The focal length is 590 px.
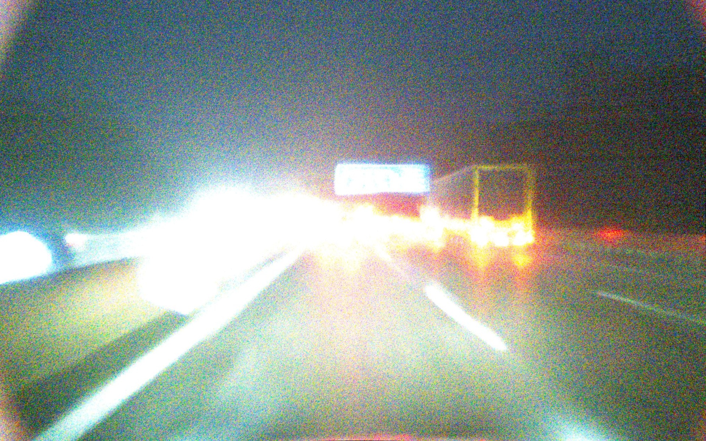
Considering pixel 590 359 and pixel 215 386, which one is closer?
pixel 215 386

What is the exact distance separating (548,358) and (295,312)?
4.18 meters

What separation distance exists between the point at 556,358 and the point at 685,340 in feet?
8.16

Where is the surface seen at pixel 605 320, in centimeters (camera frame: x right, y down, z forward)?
(378, 151, 911)

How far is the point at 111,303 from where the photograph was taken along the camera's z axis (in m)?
7.64

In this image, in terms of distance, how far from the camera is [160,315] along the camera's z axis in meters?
9.05

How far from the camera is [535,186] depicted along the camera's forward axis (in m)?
26.1

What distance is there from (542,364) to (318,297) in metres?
5.85

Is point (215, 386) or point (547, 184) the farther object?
point (547, 184)

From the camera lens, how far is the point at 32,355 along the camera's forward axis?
5.50 m

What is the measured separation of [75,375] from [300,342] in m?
2.55

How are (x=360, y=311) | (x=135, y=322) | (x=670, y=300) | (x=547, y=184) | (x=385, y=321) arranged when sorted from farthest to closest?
(x=547, y=184)
(x=670, y=300)
(x=360, y=311)
(x=385, y=321)
(x=135, y=322)

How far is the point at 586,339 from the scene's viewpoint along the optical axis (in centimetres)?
760

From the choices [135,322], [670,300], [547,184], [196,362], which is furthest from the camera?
[547,184]

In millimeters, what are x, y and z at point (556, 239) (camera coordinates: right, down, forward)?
(8604, 920, 25854)

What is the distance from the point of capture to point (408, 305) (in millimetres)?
10483

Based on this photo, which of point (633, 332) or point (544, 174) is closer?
point (633, 332)

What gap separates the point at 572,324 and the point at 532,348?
2194 mm

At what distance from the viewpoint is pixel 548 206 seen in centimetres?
2599

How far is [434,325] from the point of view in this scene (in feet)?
28.2

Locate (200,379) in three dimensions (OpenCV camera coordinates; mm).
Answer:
(-1521, 1486, 5700)

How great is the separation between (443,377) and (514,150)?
21517 millimetres

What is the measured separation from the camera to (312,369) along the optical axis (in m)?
6.08
